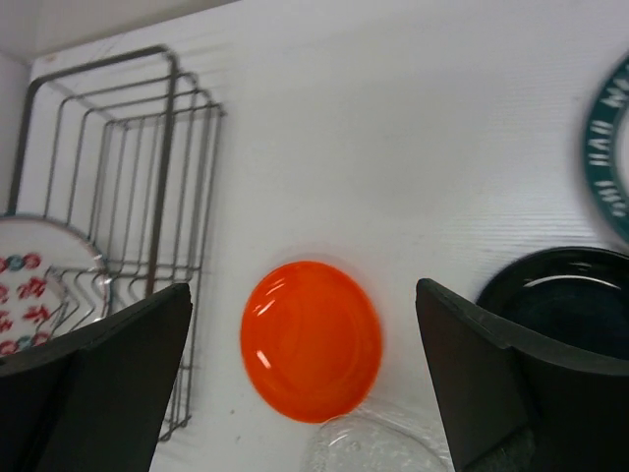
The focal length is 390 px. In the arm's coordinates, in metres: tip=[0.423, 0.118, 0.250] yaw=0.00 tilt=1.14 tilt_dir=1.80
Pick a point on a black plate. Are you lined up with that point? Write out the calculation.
Black plate: pixel (566, 294)
Where the gripper would land if lowered straight down: (421, 306)
Error right in the image ≈ 0.111 m
Error up in the image ≈ 0.005 m
Image right, in the arm's axes = (cos(yaw), sin(yaw)) = (cos(0.00), sin(0.00)) = (1.000, 0.000)
Image up, in the arm's axes = (-sin(yaw), cos(yaw)) = (0.000, 1.000)
Move = error right × image right + error up × image up = 0.111 × (1.000, 0.000) + 0.005 × (0.000, 1.000) = (0.111, 0.005) m
Target = tip + move = (0.423, 0.118) + (0.111, 0.005) = (0.534, 0.123) m
Length of the move = √(0.111² + 0.005²) = 0.111 m
Lined up (within 0.02 m)? 0.111 ≥ 0.02, so no
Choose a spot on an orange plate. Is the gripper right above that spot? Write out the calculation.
Orange plate: pixel (311, 338)
Where the gripper would land if lowered straight down: (421, 306)
Error right in the image ≈ -0.108 m
Error up in the image ≈ -0.029 m
Image right, in the arm's axes = (cos(yaw), sin(yaw)) = (cos(0.00), sin(0.00)) = (1.000, 0.000)
Image up, in the arm's axes = (-sin(yaw), cos(yaw)) = (0.000, 1.000)
Move = error right × image right + error up × image up = -0.108 × (1.000, 0.000) + (-0.029) × (0.000, 1.000) = (-0.108, -0.029) m
Target = tip + move = (0.423, 0.118) + (-0.108, -0.029) = (0.315, 0.089) m
Length of the move = √((-0.108)² + (-0.029)²) = 0.112 m
Lined up (within 0.02 m)? 0.112 ≥ 0.02, so no
